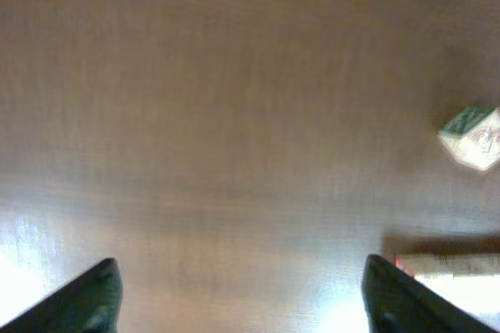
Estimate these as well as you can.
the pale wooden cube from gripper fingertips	8 inches.
